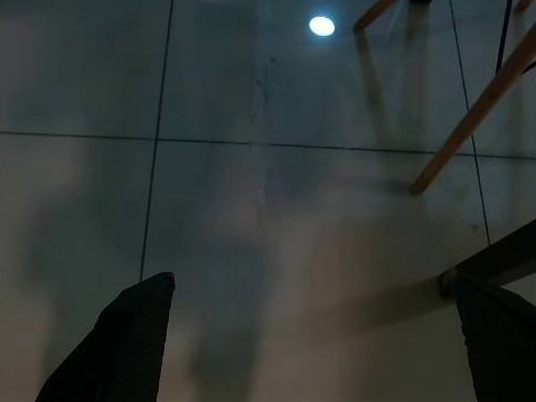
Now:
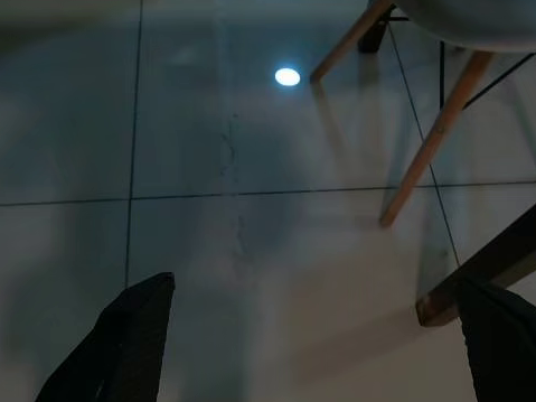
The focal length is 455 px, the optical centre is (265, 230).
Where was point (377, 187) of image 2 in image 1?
[413, 151]
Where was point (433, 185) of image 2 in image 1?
[473, 154]
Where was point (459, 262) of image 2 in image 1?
[489, 240]
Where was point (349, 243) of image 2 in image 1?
[378, 206]
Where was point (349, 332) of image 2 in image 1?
[368, 296]
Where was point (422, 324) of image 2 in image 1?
[443, 297]
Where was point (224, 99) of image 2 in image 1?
[261, 41]
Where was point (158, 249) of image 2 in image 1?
[181, 193]
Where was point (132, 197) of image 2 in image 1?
[158, 138]
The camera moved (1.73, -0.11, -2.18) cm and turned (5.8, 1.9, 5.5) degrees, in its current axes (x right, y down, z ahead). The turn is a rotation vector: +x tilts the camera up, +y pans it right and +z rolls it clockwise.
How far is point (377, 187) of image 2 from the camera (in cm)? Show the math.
In image 1: (413, 151)
Lens distortion: small
With the camera's turn undone = (413, 151) rotated by (-5.8, -1.9, -5.5) degrees = (389, 186)
Disparity in x = 389 - 377 = 12 px
Pixels from centre = 389 - 265 = 124 px
Depth = (focal length * move right - pixels from centre * move ahead) / disparity = (455 * 1.73 - 124 * (-2.18)) / 12 = (787.15 - (-270.32)) / 12 = 1057.47 / 12 = 88.1 cm
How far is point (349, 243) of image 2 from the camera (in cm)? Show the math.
In image 1: (378, 206)
Lens distortion: small
With the camera's turn undone = (378, 206) rotated by (-5.8, -1.9, -5.5) degrees = (361, 242)
Disparity in x = 361 - 349 = 12 px
Pixels from centre = 361 - 265 = 96 px
Depth = (focal length * move right - pixels from centre * move ahead) / disparity = (455 * 1.73 - 96 * (-2.18)) / 12 = (787.15 - (-209.28)) / 12 = 996.43 / 12 = 83.0 cm
